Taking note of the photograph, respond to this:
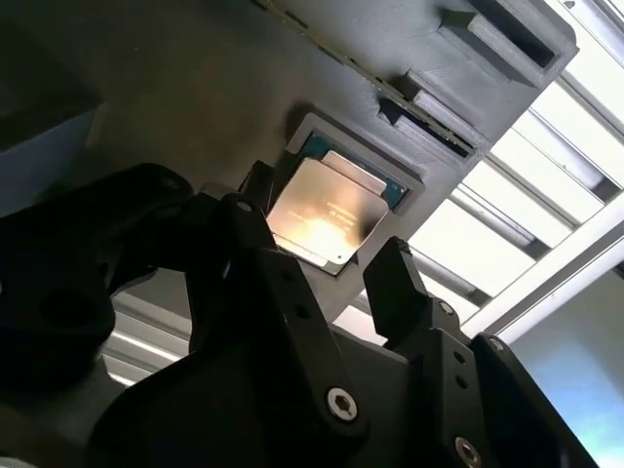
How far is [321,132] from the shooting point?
0.147m

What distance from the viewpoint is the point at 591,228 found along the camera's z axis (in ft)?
0.628

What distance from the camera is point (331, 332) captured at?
7.8cm

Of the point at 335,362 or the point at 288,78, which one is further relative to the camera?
the point at 288,78

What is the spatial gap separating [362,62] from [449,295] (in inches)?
5.29

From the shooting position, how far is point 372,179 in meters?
0.156

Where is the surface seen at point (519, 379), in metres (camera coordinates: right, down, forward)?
(0.053, 0.037, 0.097)

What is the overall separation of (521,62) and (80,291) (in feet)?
0.454

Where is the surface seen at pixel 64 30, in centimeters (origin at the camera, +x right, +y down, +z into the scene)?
(-8.9, -7.3, 13.7)

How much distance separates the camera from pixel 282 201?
0.158 m

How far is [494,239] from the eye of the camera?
7.68 inches

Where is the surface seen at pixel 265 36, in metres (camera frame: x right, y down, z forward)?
(-0.017, -0.071, 0.139)

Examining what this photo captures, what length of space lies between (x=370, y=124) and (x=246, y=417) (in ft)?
0.405

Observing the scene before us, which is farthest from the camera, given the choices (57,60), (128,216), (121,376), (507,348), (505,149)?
(121,376)

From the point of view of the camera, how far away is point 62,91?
148 millimetres

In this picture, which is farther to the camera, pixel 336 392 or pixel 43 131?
pixel 43 131

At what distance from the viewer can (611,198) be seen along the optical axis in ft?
0.603

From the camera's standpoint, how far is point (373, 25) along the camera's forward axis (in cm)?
13.7

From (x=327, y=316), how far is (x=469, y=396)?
0.133 metres

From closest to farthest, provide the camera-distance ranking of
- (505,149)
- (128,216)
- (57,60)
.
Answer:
(128,216)
(57,60)
(505,149)

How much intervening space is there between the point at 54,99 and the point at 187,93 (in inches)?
2.07

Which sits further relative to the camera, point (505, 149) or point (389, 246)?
point (505, 149)
